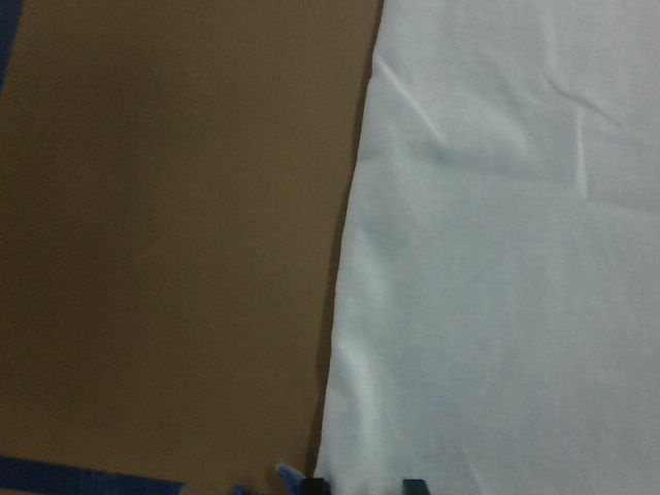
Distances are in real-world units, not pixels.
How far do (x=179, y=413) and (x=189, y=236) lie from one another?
0.06 metres

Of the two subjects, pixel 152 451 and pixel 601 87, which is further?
pixel 601 87

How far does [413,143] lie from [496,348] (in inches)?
3.09

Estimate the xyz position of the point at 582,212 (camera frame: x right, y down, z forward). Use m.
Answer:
(0.092, -0.014, 0.175)

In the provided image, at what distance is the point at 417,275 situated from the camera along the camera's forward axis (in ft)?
0.56

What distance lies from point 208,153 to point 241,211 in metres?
0.02

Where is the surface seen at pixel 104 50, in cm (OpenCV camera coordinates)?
(-8.2, -7.3, 17.3)

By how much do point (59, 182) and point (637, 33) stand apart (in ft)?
0.73

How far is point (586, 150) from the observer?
178mm

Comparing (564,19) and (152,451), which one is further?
(564,19)

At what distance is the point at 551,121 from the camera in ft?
0.58

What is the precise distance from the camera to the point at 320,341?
0.17 m

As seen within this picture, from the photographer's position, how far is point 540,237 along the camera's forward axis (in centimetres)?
17.3

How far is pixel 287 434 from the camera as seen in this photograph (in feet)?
0.53

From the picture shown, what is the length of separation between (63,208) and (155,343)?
0.06 m

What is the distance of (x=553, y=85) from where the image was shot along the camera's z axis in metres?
0.18

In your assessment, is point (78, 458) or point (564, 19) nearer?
point (78, 458)

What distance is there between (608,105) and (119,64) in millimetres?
182

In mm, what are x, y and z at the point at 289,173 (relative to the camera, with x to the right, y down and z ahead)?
(-15, -27, 172)

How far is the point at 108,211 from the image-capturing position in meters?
0.17

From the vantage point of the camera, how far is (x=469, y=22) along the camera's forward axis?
18.1 centimetres
